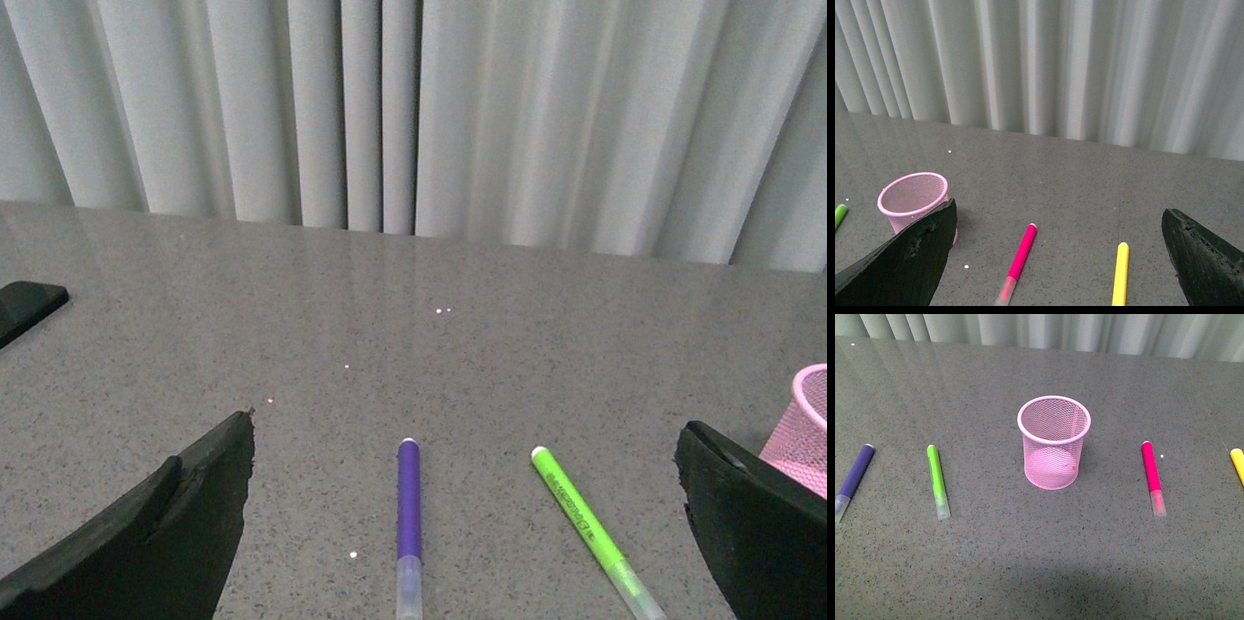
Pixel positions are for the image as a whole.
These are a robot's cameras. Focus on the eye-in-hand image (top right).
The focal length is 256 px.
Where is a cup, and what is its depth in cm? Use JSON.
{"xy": [913, 198], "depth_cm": 38.6}
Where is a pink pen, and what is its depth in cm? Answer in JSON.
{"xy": [1021, 256], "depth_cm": 35.7}
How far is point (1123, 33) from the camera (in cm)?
55.1
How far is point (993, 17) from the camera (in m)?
0.587
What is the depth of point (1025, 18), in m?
0.583
